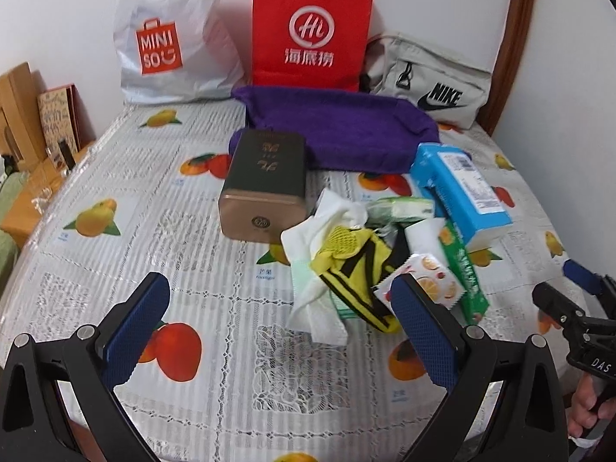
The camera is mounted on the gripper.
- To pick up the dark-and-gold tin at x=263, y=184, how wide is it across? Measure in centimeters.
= 7.6
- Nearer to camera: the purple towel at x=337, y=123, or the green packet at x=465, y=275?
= green packet
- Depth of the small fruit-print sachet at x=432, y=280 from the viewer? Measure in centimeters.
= 19.3
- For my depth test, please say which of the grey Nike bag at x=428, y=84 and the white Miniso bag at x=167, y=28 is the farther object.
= grey Nike bag
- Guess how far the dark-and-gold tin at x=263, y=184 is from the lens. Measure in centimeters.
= 24.5
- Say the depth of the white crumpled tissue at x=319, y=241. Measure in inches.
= 9.3
